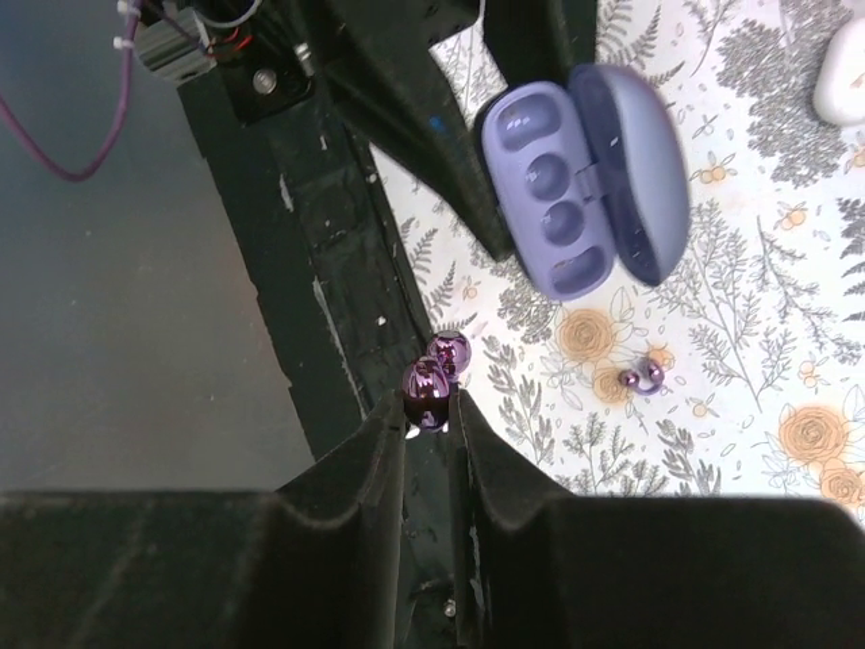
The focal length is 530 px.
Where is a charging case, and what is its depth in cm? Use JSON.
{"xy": [584, 162], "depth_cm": 14.8}
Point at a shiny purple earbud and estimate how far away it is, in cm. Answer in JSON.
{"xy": [653, 371], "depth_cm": 37.6}
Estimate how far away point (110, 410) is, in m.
0.477
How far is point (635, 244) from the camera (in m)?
0.146
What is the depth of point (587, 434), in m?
0.401
